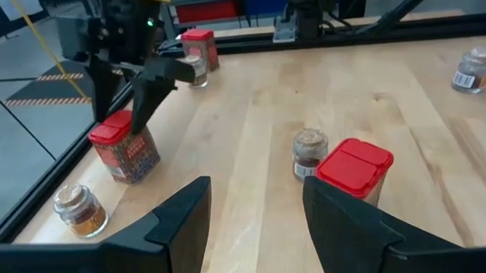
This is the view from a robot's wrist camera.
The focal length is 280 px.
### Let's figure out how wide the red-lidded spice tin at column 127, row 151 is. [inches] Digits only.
2.8

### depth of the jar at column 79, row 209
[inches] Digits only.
11.9

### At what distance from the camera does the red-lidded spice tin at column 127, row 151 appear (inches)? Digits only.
14.1

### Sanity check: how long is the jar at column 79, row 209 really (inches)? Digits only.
2.6

